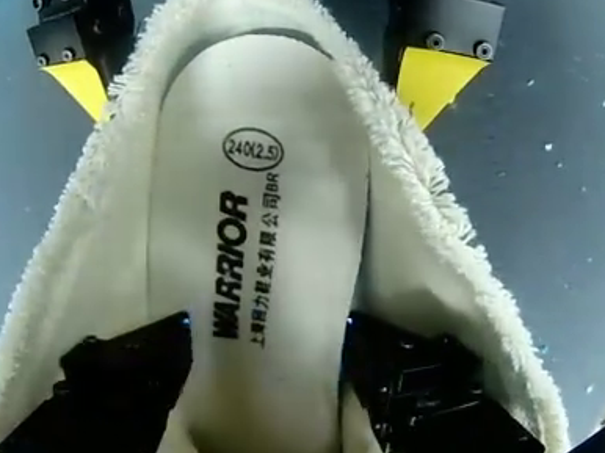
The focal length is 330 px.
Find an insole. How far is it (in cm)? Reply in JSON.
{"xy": [260, 152], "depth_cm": 8.8}
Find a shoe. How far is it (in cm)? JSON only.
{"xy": [256, 192], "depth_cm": 8.9}
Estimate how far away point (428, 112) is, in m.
0.07
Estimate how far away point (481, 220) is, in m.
0.10
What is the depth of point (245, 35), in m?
0.08
